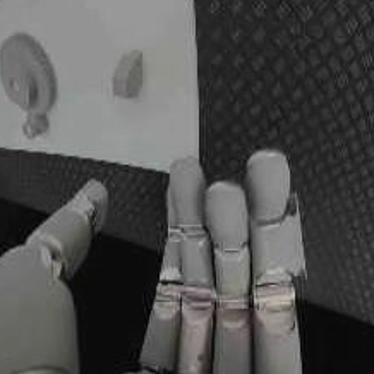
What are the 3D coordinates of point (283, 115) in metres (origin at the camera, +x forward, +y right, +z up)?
(0.150, 0.063, 0.038)

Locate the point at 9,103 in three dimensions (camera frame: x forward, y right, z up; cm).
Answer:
(20.8, -18.7, 8.3)

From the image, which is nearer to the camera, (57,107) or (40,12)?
(40,12)

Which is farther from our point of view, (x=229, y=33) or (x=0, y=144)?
(x=0, y=144)

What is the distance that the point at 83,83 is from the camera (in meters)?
0.178

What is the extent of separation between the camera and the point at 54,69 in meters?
0.173

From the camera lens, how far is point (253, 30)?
0.416 ft

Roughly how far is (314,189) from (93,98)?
182mm

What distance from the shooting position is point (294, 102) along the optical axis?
142 mm

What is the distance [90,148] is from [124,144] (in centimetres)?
4.1

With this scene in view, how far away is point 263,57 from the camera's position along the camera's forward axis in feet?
0.439

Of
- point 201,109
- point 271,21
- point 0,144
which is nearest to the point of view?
point 271,21

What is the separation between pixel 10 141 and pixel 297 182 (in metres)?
0.319

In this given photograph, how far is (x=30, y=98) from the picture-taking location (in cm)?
17.3

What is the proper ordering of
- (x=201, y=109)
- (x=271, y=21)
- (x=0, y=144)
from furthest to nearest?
(x=0, y=144)
(x=201, y=109)
(x=271, y=21)

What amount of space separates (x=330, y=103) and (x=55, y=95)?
0.695 ft

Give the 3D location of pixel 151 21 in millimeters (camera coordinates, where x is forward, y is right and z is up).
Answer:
(139, -18, 85)

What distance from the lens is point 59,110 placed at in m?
0.200

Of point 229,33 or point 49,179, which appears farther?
point 49,179

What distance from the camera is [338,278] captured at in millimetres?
208

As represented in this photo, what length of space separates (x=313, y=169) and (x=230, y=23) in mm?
95

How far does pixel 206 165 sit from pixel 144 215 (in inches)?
3.76

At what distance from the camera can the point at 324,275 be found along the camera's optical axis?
0.212 metres
